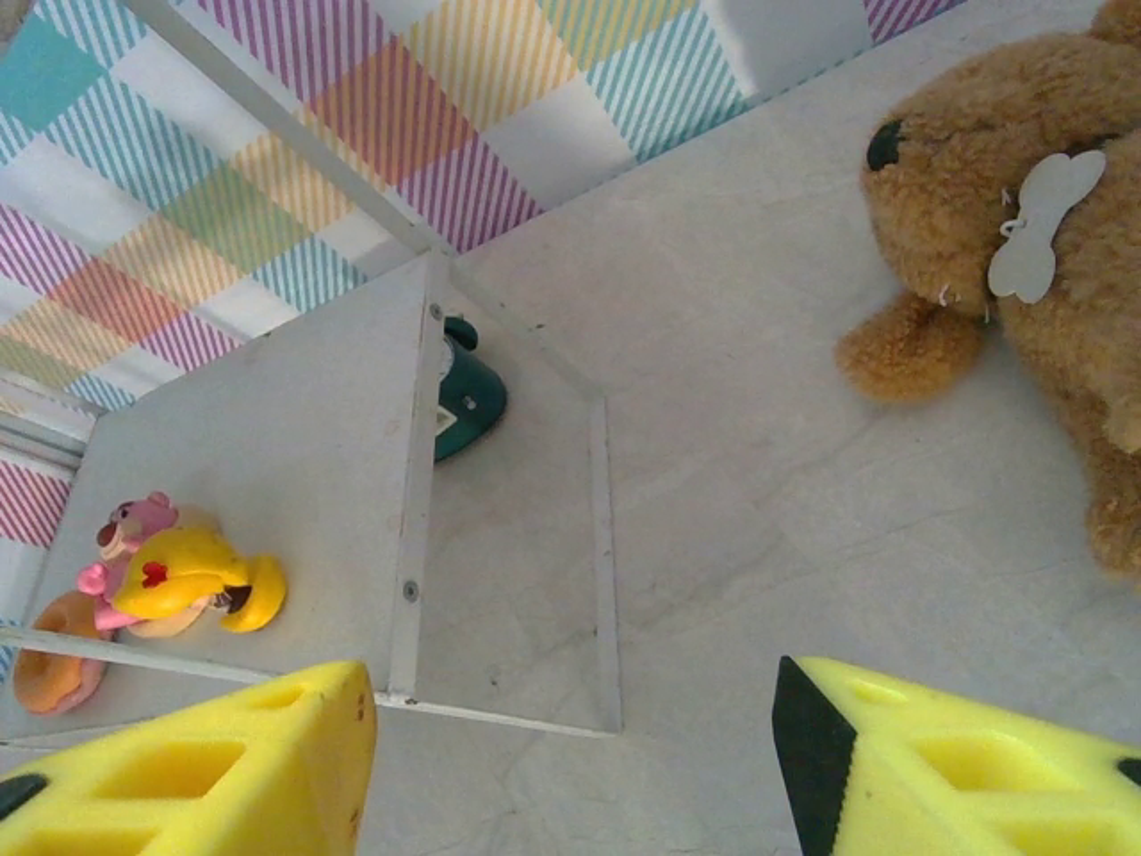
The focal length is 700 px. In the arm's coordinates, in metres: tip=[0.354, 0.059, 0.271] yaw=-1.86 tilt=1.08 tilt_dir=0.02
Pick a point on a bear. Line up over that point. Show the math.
Bear: at (1052, 197)
Spot straight below the gripper: (889, 795)
Gap right in the picture: about 0.113 m
Gap up in the picture: about 0.182 m
Picture right, in the arm's axes = (cos(yaw), sin(yaw)) = (cos(-1.86), sin(-1.86)) = (-0.285, -0.958)
Picture up, in the arm's axes = (-sin(yaw), cos(yaw)) = (0.958, -0.285)
Move = gap right * picture right + gap up * picture up = 0.113 * (-0.285, -0.958) + 0.182 * (0.958, -0.285) = (0.142, -0.160) m
New position = tip + move = (0.354, 0.059) + (0.142, -0.160) = (0.496, -0.101) m
Distance to move = sqrt(0.142^2 + (-0.160)^2) = 0.214 m
Lined up before moving (within 0.02 m)? 0.214 >= 0.02, so no
